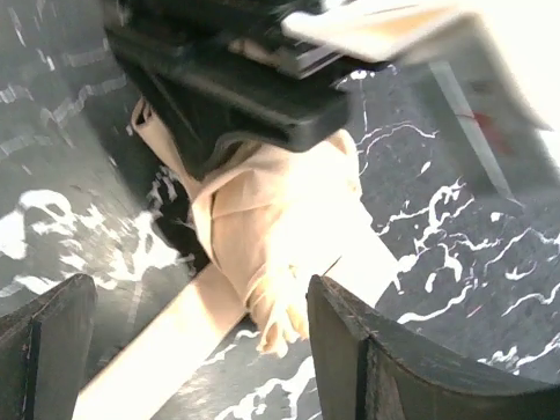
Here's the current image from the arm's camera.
**I wonder if the surface at (427, 259) is further away from the camera than the surface at (319, 226).**
yep

**Does the surface at (19, 107) or the surface at (444, 286) sit farther from the camera? Use a full sentence.**
Out of the surface at (19, 107) and the surface at (444, 286), the one further from the camera is the surface at (444, 286).

**nearer the camera? the surface at (282, 321) or the surface at (343, 413)
Use a full sentence.**
Looking at the surface at (282, 321) and the surface at (343, 413), the camera sits closer to the surface at (343, 413).

**Judging from the image, how far is the surface at (343, 413) from the surface at (444, 286)? Use a full sentence.**
The surface at (444, 286) lies at a distance from the surface at (343, 413) of about 213 mm.

**Camera distance of the surface at (44, 97)? Use a full sentence.**
The surface at (44, 97) appears at a camera distance of 224 mm.

**Checking: how far is the surface at (427, 259) from the surface at (282, 321)? Use a full sentence.**
The actual distance between the surface at (427, 259) and the surface at (282, 321) is close to 135 mm.

